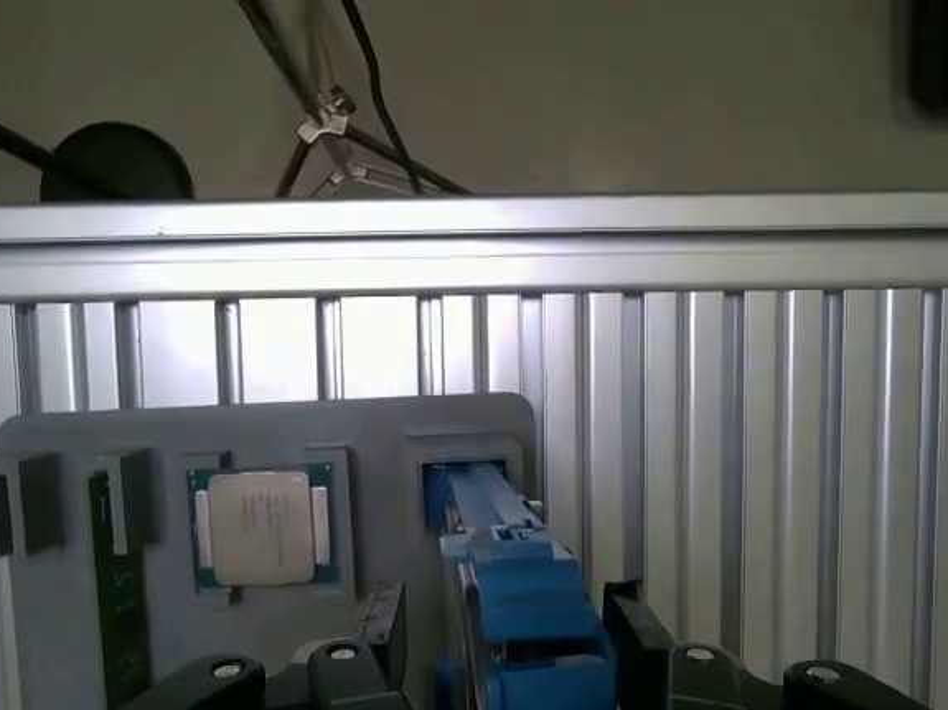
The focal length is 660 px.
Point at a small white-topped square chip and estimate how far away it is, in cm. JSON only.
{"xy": [258, 509], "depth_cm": 24.1}
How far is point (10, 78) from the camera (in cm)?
103.6
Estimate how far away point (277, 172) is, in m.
1.031
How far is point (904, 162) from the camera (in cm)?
106.8
